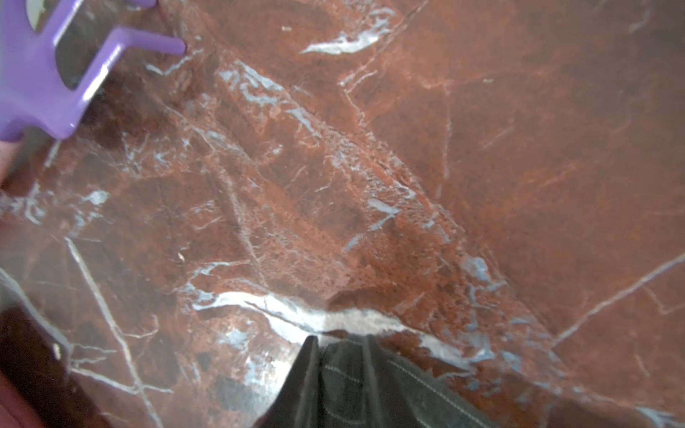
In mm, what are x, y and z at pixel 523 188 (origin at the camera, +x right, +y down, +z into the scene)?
(65, -8, 85)

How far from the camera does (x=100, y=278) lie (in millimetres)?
133

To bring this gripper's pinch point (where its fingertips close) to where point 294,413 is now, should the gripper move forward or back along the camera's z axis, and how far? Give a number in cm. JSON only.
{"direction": "back", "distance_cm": 4.0}

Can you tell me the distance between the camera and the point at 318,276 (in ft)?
0.338

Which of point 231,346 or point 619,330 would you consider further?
point 231,346

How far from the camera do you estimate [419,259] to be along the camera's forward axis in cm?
9.3

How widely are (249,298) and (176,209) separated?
5.6 centimetres

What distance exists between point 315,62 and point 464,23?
0.059 m

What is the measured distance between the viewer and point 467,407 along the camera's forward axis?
0.087m

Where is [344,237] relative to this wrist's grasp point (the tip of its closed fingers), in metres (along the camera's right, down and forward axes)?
(0.002, -0.041, 0.006)

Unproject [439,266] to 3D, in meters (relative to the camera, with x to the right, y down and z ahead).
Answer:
(0.037, 0.019, 0.092)

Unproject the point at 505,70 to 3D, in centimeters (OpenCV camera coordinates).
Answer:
(5.9, -4.8, 8.6)

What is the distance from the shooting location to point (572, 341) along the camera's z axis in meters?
0.082

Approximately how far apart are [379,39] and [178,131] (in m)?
0.103

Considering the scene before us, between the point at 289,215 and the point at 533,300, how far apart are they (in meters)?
0.097

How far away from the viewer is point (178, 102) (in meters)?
0.120

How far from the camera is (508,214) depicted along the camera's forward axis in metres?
0.086

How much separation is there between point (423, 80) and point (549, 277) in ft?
0.265

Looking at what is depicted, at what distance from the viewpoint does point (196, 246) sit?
0.118 meters

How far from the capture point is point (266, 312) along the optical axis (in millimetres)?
109

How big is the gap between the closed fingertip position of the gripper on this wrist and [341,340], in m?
0.005

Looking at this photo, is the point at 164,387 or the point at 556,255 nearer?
the point at 556,255

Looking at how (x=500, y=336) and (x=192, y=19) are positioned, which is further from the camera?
(x=192, y=19)

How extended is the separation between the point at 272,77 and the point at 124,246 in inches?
4.51

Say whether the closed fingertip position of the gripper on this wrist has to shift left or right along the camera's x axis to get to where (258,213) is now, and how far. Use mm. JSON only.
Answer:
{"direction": "left", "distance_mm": 37}
